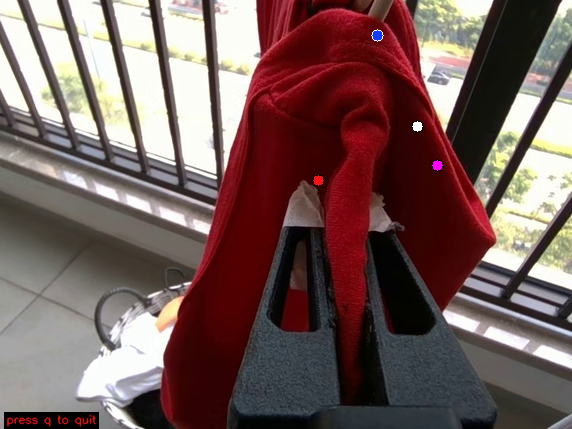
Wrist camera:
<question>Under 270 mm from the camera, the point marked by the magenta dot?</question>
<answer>yes</answer>
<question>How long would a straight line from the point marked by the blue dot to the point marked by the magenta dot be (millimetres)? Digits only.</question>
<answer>46</answer>
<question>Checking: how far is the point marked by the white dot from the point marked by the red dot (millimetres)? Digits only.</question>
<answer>35</answer>
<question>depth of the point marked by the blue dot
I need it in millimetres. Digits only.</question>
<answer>137</answer>
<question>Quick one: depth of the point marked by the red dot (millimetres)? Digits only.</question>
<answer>136</answer>
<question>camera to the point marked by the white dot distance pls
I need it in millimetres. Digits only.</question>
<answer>135</answer>
